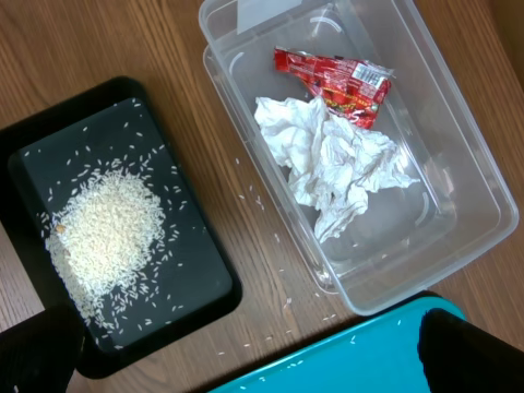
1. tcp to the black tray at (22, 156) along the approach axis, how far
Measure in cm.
29.7
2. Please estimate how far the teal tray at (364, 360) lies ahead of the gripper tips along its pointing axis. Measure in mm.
218
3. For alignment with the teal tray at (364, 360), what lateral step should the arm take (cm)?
right by 13.1
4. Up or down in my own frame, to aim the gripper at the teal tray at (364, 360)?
down
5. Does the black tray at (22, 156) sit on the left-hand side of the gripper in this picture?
yes
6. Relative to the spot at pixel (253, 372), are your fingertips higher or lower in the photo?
higher
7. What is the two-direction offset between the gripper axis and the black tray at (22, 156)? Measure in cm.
left by 25.4, then down by 5.8
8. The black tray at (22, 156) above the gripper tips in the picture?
yes
